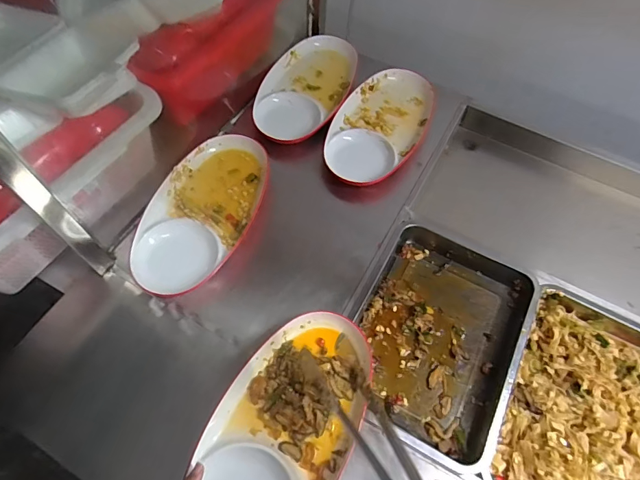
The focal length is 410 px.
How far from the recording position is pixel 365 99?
91.2 centimetres

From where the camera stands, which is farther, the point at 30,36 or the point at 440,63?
the point at 440,63

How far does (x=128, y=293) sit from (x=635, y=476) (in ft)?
2.61

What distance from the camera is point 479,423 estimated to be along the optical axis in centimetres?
60.1

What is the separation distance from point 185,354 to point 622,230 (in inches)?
35.59

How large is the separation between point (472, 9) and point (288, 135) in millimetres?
927

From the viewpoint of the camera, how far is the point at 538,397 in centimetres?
60.5

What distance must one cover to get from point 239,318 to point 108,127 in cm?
38.8

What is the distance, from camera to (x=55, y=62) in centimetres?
63.0

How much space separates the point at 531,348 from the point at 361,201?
1.276 feet

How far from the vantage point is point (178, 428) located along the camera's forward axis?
583 millimetres

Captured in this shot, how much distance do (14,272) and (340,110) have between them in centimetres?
66.3

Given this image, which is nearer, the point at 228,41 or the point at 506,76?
the point at 228,41

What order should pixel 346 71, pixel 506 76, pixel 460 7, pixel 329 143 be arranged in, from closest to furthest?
1. pixel 329 143
2. pixel 346 71
3. pixel 460 7
4. pixel 506 76

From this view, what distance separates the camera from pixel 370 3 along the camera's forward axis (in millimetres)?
1408

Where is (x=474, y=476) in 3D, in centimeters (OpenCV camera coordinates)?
(20.8, 31.8, 54.3)

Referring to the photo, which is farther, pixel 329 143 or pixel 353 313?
pixel 329 143

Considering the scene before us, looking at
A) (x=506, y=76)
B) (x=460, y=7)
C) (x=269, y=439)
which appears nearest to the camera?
(x=269, y=439)

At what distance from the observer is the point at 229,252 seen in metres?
0.69

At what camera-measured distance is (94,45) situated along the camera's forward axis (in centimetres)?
66.5

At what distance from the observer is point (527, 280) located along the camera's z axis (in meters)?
0.71

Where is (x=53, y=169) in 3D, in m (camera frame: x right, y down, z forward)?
(-0.397, -0.106, 0.612)

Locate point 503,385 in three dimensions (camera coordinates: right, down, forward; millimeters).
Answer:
(275, 219, 606)
